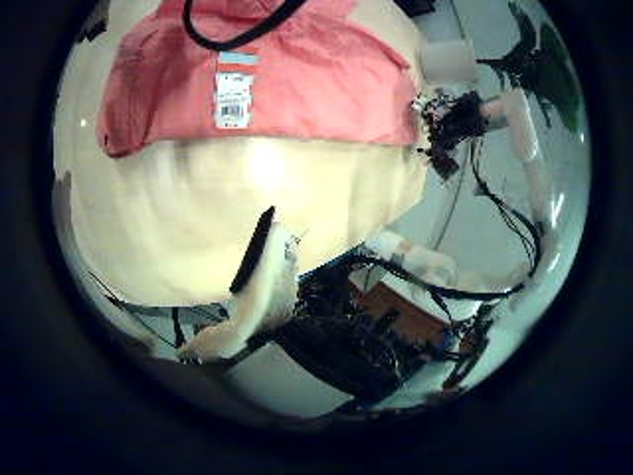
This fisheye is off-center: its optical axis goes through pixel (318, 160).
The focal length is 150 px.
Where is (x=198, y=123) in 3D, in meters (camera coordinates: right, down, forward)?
(-0.126, -0.039, 0.128)

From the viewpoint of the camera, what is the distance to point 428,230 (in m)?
1.000

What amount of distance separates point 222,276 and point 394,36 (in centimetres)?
68.3

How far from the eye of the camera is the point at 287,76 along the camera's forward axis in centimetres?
17.2

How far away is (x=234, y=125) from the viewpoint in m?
0.151

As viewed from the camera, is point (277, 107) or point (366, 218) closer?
point (277, 107)

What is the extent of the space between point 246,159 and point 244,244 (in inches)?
5.46

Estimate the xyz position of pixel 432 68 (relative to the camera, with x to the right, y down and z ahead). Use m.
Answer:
(0.409, -0.333, 0.398)

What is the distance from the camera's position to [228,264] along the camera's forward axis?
0.191 meters

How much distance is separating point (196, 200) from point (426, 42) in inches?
35.91

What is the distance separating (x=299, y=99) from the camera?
0.617ft

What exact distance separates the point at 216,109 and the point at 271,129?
0.068 m

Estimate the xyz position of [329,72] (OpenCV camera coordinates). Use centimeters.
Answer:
(1.6, -13.6, 21.0)

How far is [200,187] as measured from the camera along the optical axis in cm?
15.7

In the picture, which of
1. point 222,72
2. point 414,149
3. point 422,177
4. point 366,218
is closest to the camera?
point 222,72

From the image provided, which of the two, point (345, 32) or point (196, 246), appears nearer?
point (196, 246)

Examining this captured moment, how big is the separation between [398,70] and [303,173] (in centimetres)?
37.1

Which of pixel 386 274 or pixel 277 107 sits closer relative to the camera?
pixel 277 107

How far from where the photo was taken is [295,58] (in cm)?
17.5

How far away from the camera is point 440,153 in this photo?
12.98 inches

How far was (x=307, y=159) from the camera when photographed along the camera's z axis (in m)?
0.241

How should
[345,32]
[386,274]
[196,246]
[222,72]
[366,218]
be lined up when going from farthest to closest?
[386,274] > [366,218] > [345,32] > [196,246] > [222,72]

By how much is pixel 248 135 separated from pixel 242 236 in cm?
15.4
